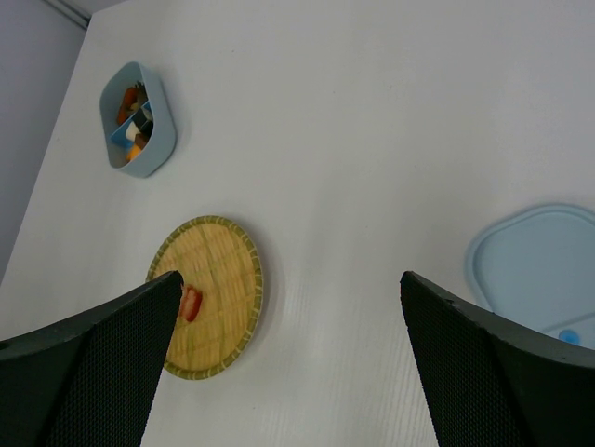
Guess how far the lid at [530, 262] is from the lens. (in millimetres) 270 mm
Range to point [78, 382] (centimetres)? 7.9 cm
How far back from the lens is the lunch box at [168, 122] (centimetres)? 51.1 cm
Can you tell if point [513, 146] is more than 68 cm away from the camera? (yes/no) no
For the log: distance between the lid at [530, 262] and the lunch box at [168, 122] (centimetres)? 46.4 cm
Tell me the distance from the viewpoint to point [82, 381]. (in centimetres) 8.0 cm
